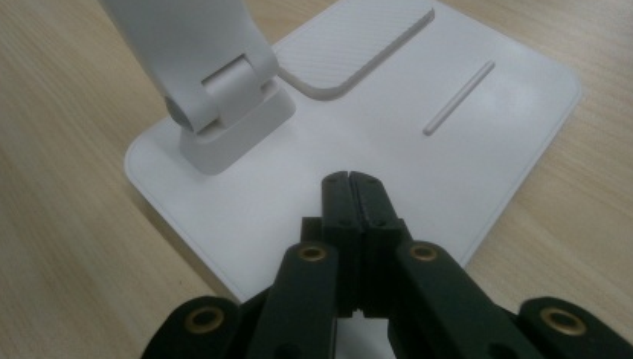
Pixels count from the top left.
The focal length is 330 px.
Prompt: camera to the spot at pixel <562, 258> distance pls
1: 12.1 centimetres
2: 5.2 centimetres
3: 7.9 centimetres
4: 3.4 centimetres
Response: 1

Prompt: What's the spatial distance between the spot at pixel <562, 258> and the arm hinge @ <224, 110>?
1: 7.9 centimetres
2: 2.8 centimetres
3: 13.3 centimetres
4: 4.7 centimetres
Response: 3

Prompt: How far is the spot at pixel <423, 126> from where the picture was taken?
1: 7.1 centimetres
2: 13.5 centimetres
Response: 2

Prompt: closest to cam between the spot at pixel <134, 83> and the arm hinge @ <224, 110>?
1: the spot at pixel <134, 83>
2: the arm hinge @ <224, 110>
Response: 2

